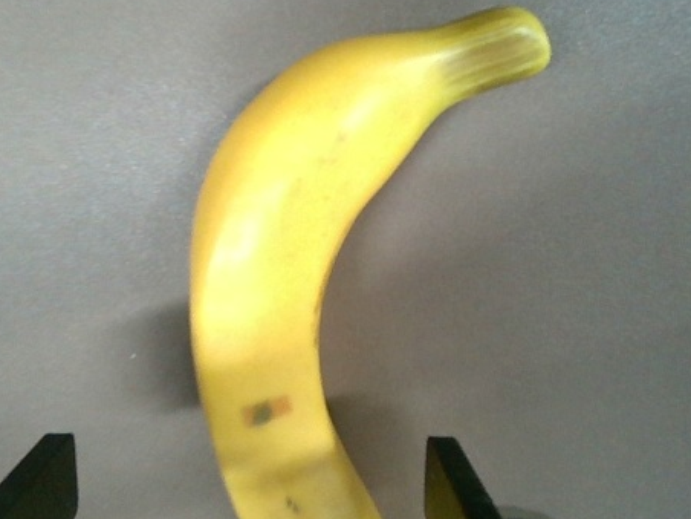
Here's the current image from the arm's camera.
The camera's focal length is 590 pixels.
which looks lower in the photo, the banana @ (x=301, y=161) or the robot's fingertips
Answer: The robot's fingertips
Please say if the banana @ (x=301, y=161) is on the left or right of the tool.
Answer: Right
